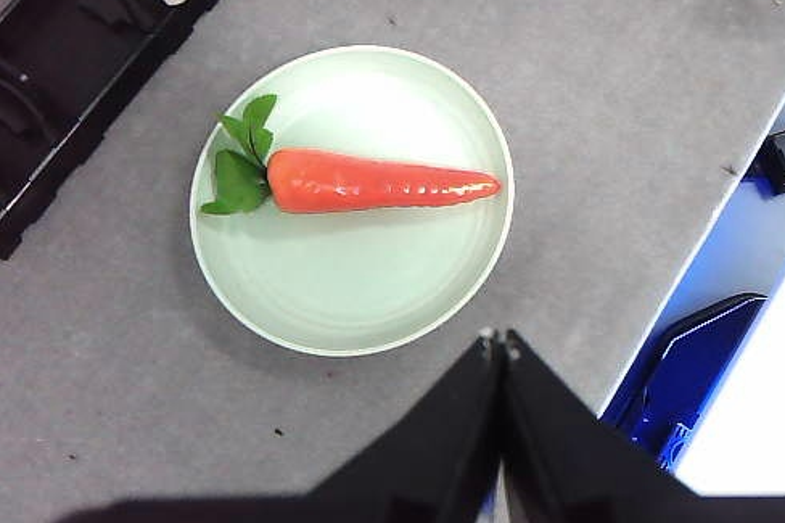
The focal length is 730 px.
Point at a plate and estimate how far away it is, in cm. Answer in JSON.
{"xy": [356, 282], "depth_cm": 45.9}
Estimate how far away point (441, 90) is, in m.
0.487
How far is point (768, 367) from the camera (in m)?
0.416
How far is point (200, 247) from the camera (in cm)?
44.3
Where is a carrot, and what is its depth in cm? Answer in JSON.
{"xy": [306, 181], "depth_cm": 44.6}
